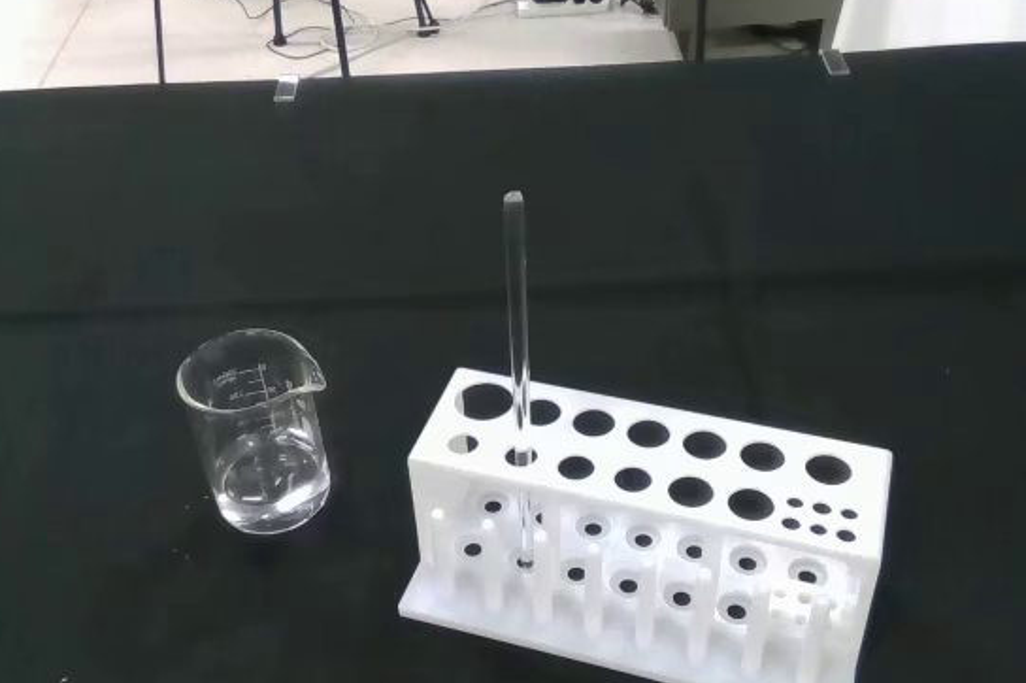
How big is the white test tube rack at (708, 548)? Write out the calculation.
True size ≈ 22.6 cm
Opposite edges: (413, 500), (872, 590)
Apparent size = √((872 - 413)² + (590 - 500)²) = 468 px
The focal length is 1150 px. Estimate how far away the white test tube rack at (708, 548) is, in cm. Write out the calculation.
Depth = focal length × true size / apparent size = 1150 × 22.6 / 468 = 55.5 cm
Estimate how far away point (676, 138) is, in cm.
96.3
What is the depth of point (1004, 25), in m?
1.43
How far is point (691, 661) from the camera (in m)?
0.57
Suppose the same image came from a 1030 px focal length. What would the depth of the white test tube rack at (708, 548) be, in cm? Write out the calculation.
Depth = focal length × true size / apparent size = 1030 × 22.6 / 468 = 49.7 cm
